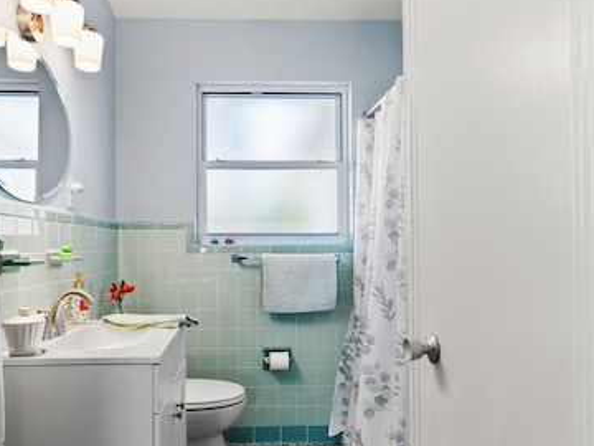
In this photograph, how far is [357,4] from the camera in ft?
8.66

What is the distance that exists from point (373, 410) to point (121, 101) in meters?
2.03

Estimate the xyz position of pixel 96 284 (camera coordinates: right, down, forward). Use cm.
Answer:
(-93, 29, 220)

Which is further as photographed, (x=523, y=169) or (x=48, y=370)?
(x=48, y=370)

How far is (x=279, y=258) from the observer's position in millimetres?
2597

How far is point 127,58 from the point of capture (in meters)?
2.67

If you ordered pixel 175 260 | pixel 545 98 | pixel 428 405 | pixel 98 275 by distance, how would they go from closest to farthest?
pixel 545 98 → pixel 428 405 → pixel 98 275 → pixel 175 260

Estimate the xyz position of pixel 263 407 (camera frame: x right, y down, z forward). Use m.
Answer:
(-0.19, 1.01, 2.65)

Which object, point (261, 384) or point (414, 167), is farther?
point (261, 384)

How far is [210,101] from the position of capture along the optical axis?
2825mm

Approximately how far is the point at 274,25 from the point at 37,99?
5.09 ft

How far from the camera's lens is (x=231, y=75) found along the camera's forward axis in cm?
274

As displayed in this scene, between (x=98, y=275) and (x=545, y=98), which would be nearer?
(x=545, y=98)

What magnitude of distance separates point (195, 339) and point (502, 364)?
7.09 ft

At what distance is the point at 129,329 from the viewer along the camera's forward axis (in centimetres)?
166

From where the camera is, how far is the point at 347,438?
8.07 ft

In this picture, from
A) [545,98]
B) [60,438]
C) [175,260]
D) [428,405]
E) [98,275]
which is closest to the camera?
[545,98]

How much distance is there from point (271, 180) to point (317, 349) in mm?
991

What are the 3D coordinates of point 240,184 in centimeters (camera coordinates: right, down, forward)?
(-34, -22, 284)

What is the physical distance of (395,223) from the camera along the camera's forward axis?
2.08m

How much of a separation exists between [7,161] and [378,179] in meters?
1.49

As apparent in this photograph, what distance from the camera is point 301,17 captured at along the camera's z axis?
2.75 meters

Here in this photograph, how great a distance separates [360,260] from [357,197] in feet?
1.07
